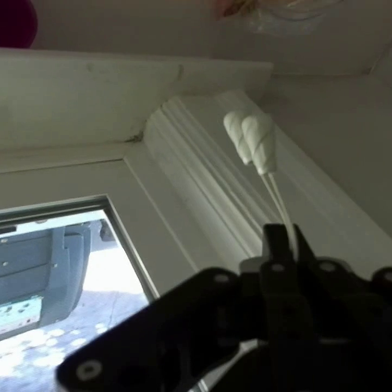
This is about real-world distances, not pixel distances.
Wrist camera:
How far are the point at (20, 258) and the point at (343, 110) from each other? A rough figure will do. 1179mm
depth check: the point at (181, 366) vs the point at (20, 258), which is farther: the point at (20, 258)
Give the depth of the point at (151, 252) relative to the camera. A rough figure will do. 300mm
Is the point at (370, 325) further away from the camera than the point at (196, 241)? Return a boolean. false
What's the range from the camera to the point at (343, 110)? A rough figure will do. 514mm
